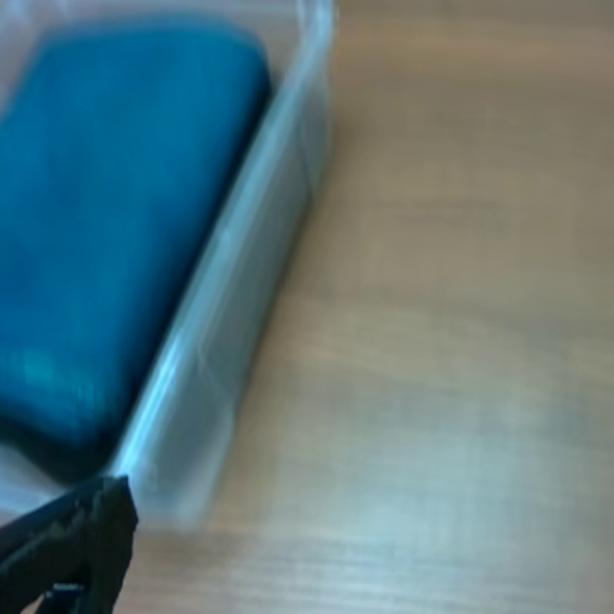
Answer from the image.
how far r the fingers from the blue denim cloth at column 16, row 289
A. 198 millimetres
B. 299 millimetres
B
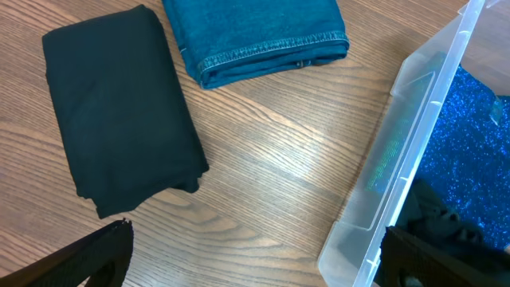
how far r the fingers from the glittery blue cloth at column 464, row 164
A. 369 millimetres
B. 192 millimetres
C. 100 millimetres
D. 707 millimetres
A
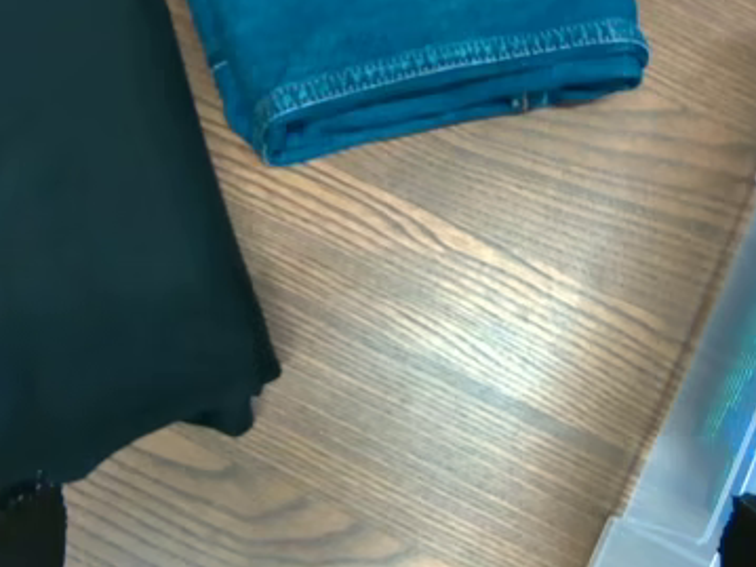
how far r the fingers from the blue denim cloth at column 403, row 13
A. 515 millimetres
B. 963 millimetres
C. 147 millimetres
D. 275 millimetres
D
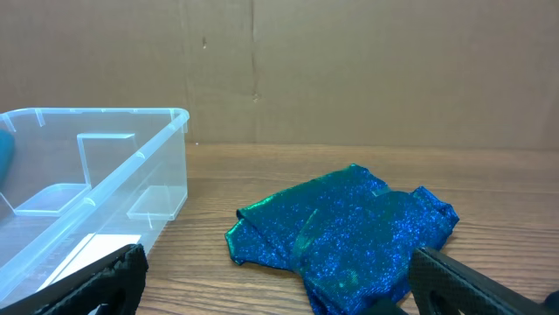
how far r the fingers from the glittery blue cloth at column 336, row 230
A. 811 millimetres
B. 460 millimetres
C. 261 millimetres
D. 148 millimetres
C
